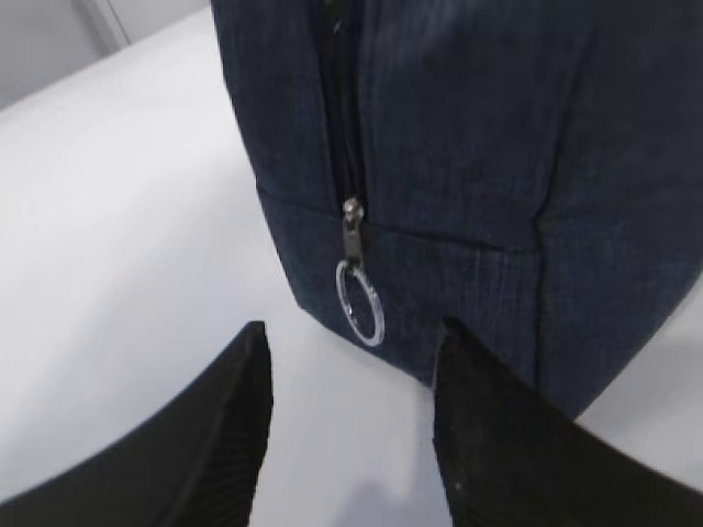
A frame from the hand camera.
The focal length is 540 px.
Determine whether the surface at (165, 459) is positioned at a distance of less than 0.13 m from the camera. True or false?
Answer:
true
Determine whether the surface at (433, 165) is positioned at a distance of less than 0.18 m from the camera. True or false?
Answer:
true
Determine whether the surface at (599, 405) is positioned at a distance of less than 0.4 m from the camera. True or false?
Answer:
true
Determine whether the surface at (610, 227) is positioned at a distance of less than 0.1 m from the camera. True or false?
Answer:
false
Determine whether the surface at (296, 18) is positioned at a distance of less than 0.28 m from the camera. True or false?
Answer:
true
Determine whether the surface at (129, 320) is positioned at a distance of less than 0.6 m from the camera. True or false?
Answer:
true
